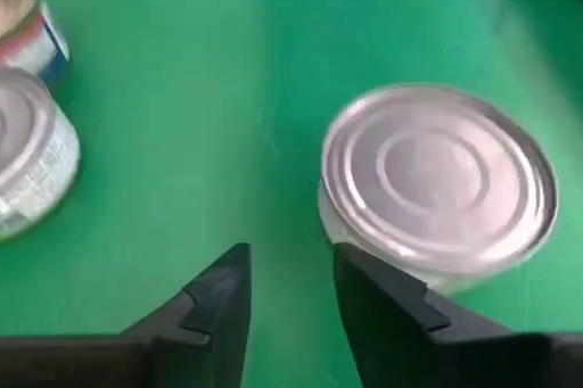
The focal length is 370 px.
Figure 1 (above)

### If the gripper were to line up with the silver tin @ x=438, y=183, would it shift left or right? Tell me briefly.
Right.

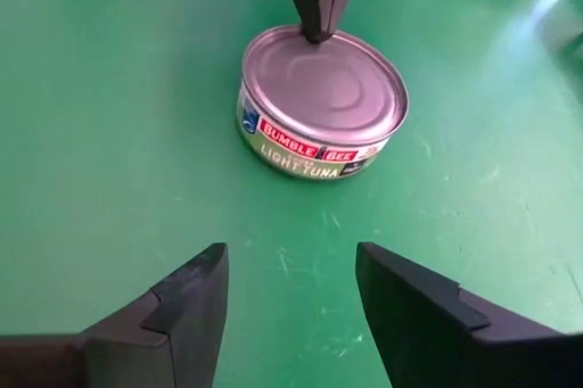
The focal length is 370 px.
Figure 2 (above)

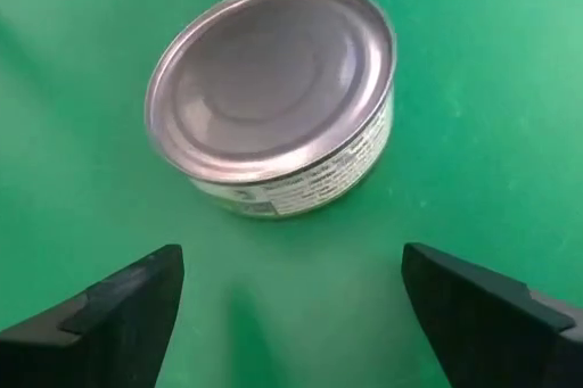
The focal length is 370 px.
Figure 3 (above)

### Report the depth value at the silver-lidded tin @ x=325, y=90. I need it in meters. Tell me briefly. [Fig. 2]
Approximately 0.184 metres.

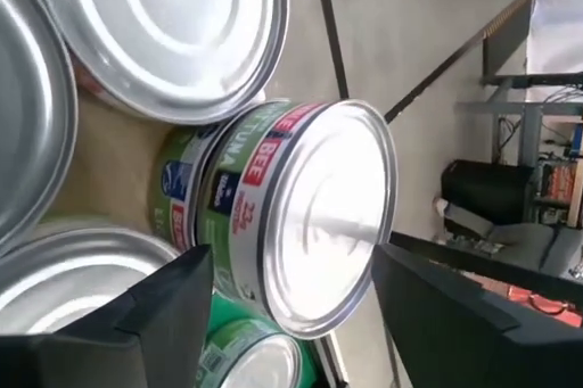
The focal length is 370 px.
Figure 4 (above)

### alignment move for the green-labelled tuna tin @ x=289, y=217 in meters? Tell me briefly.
You'd go 0.002 metres left and 0.010 metres up.

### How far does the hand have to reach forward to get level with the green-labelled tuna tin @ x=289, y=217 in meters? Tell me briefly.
0.006 metres more.

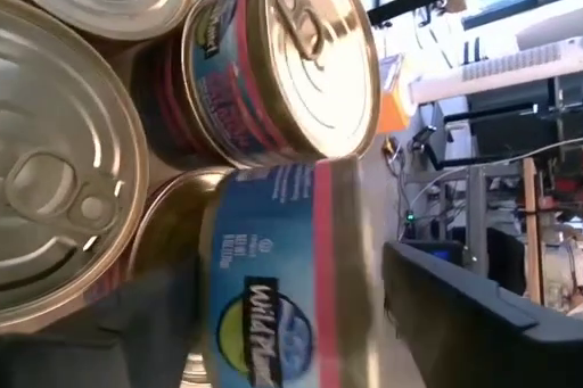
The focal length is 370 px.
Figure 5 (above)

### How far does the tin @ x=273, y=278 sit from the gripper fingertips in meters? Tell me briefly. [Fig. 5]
My estimate: 0.024 metres.

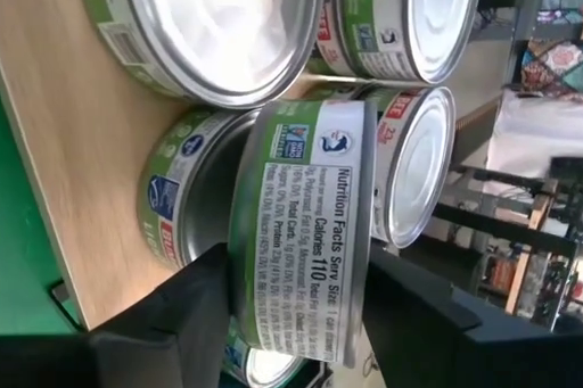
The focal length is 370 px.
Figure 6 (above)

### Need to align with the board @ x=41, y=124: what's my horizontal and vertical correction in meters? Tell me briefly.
Slide 0.083 metres left and 0.035 metres up.

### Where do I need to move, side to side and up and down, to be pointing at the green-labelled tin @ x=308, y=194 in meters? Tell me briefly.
0.001 metres right and 0.024 metres up.

